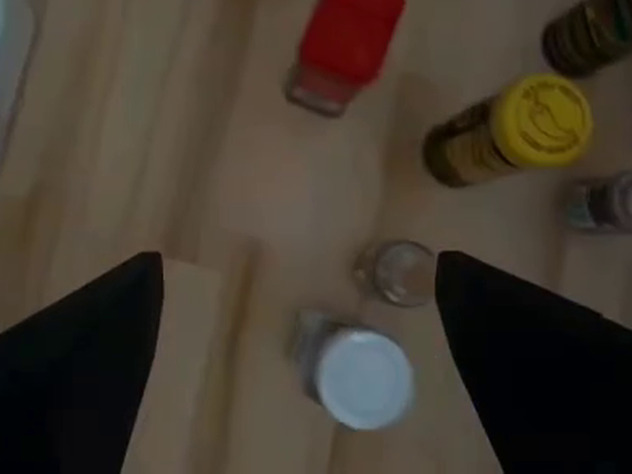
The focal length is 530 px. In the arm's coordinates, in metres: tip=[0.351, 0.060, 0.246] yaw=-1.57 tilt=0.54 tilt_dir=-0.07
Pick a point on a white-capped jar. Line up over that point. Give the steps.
White-capped jar: pixel (359, 374)
Spot straight below the gripper: (257, 286)
Offset right in the image ≈ 0.044 m
Offset up in the image ≈ -0.041 m
Image right, in the arm's axes = (cos(yaw), sin(yaw)) = (cos(-1.57), sin(-1.57)) = (0.001, -1.000)
Image up, in the arm's axes = (-sin(yaw), cos(yaw)) = (1.000, 0.001)
Move = offset right × image right + offset up × image up = 0.044 × (0.001, -1.000) + (-0.041) × (1.000, 0.001) = (-0.041, -0.044) m
New position = tip + move = (0.351, 0.060) + (-0.041, -0.044) = (0.310, 0.016) m
Length of the move = √((-0.041)² + (-0.044)²) = 0.060 m
Lined up already (within 0.02 m)? 0.060 ≥ 0.02, so no
